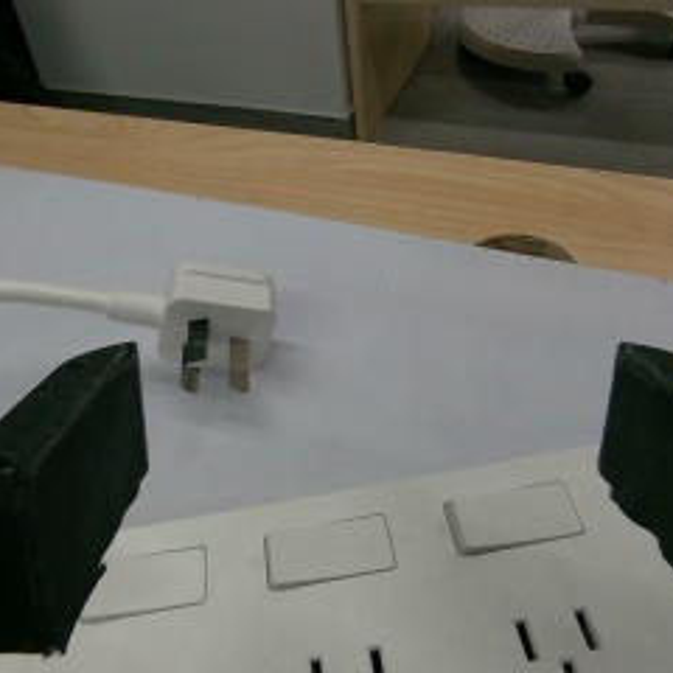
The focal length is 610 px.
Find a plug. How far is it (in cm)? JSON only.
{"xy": [217, 309], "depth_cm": 19.1}
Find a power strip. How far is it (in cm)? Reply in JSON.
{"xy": [483, 567], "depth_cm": 13.6}
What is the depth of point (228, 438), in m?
0.198
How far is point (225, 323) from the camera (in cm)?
19.6
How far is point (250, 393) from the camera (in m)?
0.209
